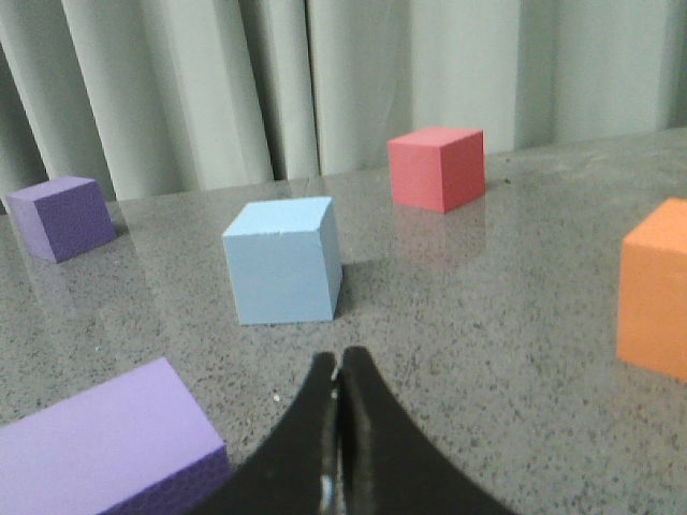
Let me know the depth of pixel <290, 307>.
Roughly 32.4 centimeters.

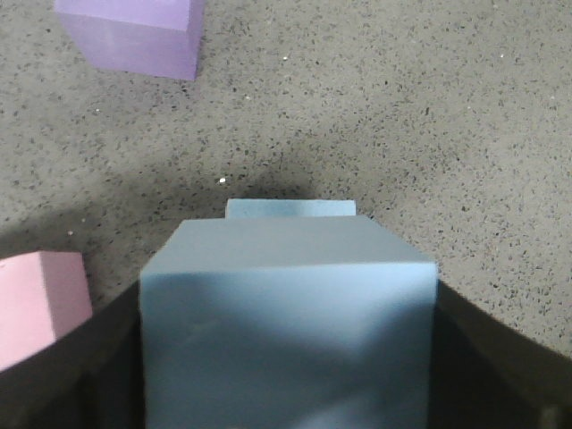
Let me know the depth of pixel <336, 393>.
Roughly 9.3 centimeters.

